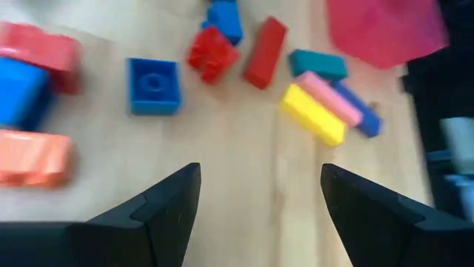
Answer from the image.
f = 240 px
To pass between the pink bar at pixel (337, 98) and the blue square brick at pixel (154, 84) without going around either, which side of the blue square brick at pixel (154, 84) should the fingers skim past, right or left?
right
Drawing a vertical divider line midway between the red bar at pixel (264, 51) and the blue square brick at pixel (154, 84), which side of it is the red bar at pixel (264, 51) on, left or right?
right
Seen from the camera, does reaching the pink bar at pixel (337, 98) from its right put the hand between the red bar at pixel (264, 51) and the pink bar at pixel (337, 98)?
no
